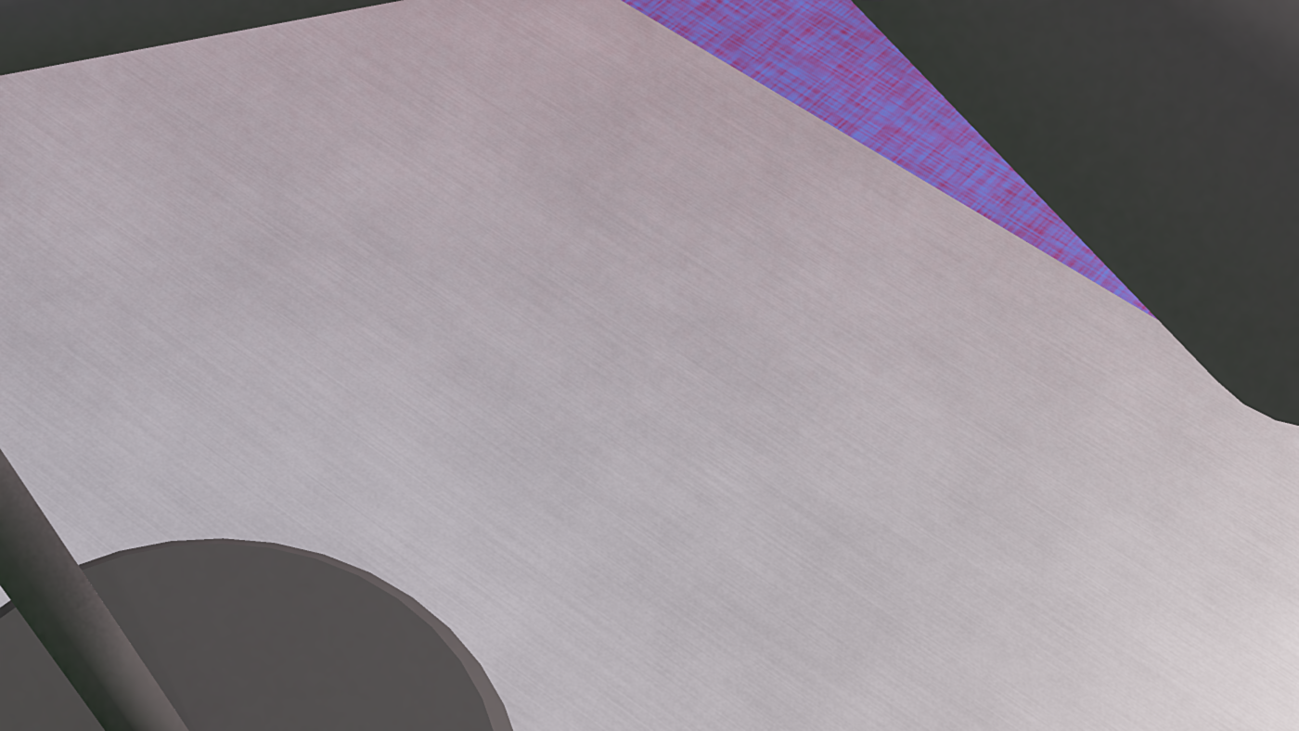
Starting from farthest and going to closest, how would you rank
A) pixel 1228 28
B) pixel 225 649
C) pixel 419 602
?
1. pixel 419 602
2. pixel 225 649
3. pixel 1228 28

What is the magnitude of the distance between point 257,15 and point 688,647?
0.230 meters

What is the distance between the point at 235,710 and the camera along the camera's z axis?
433 millimetres

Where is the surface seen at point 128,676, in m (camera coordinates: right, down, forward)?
(-0.088, 0.053, 0.388)

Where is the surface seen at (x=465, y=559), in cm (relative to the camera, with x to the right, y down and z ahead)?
(-3.9, 4.1, 48.5)

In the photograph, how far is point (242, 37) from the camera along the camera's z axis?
0.582 metres

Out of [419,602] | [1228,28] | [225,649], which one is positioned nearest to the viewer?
[1228,28]

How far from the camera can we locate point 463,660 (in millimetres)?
448

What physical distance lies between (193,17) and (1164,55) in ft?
0.379

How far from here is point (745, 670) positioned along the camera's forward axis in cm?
47.5

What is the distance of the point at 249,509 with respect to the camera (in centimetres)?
48.6

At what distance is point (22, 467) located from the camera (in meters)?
0.486

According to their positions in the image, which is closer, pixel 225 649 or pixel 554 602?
pixel 225 649

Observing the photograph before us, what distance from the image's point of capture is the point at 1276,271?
286 millimetres

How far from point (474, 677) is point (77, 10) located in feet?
0.660

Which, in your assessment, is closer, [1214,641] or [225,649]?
[225,649]

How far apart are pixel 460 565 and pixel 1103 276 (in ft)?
4.333

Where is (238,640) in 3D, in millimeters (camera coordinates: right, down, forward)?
(-79, 53, 443)

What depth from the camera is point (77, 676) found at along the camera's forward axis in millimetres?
383

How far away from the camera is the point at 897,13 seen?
271 millimetres

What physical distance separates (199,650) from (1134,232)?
0.223 metres

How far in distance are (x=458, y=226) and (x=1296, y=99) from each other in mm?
303

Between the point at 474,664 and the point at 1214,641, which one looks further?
the point at 1214,641
